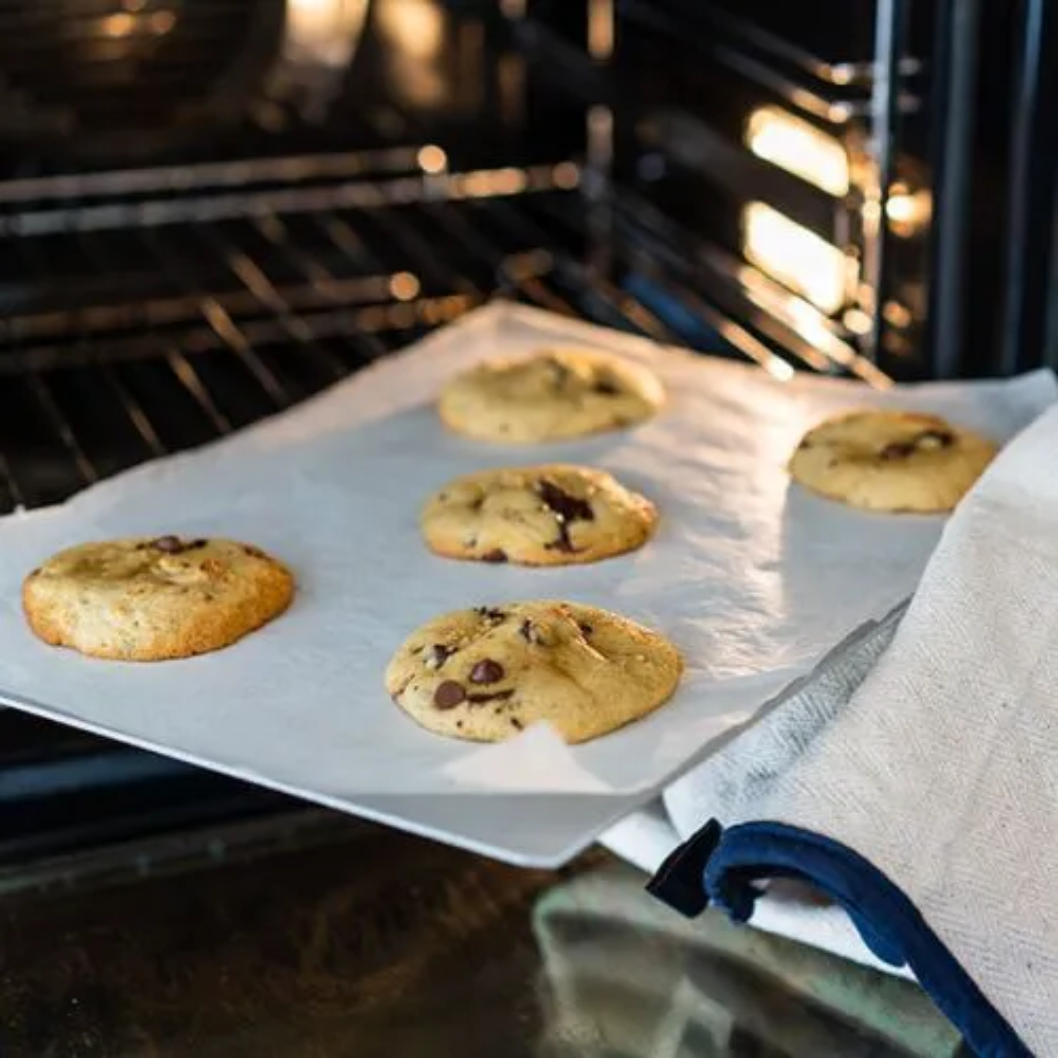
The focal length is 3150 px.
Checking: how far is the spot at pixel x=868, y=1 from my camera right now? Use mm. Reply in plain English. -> It's about 1132 millimeters away.
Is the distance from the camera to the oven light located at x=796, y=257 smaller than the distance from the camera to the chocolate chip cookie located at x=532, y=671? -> no
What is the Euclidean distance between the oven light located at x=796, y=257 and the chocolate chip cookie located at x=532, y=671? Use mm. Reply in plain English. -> roughly 330 millimeters
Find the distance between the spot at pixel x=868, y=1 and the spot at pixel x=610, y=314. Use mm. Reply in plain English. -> 215 millimeters or so.
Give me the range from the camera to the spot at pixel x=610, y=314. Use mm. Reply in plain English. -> The depth is 1300 millimeters.
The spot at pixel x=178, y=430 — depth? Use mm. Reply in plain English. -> Estimated at 1206 millimeters.
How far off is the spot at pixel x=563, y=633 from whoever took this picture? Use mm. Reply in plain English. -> The spot at pixel x=563, y=633 sits about 965 millimeters away.
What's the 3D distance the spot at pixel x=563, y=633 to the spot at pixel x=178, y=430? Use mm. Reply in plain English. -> roughly 290 millimeters
